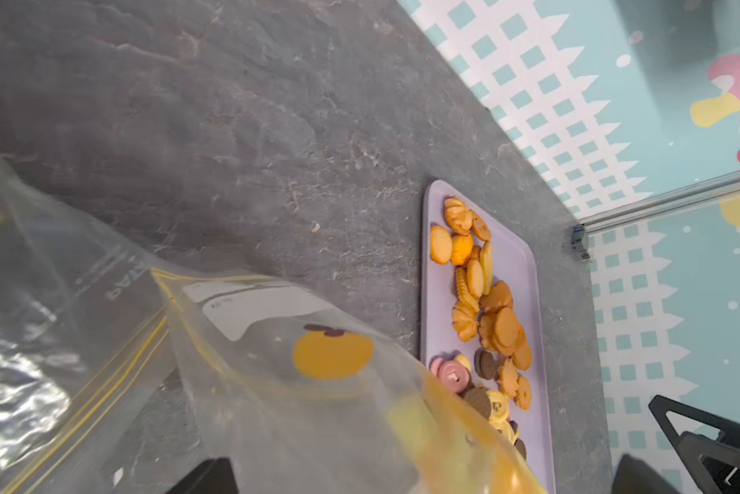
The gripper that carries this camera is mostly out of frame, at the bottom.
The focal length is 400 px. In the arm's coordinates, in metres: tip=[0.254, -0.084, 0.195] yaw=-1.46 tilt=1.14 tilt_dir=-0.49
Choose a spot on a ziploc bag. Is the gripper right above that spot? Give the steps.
Ziploc bag: at (8, 355)
Going straight down, the gripper lands at: (142, 453)
Gap right in the image ~ -0.061 m
Gap up in the image ~ 0.039 m
Image right, in the arm's axes = (cos(yaw), sin(yaw)) = (cos(-1.46), sin(-1.46)) = (0.111, -0.994)
Image up, in the arm's axes = (-sin(yaw), cos(yaw)) = (0.994, 0.111)
Move = gap right * image right + gap up * image up = -0.061 * (0.111, -0.994) + 0.039 * (0.994, 0.111) = (0.032, 0.065) m
New position = tip + move = (0.254, -0.084) + (0.032, 0.065) = (0.286, -0.019) m
Distance to move = sqrt(0.032**2 + 0.065**2) = 0.072 m
Lined up (within 0.02 m)? 0.072 >= 0.02, so no
